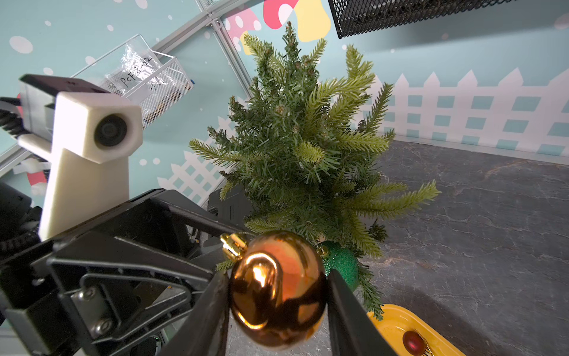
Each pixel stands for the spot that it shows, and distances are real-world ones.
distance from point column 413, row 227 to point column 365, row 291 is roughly 23.2 cm
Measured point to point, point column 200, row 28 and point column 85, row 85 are 67.8 cm apart.
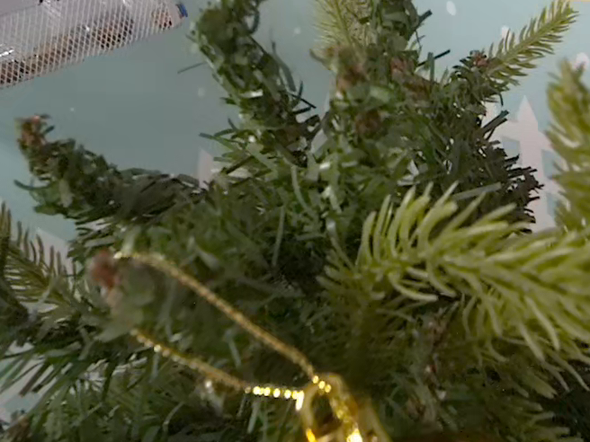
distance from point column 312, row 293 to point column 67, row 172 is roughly 6.1 cm
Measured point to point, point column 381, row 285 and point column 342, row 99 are 3.2 cm apart.
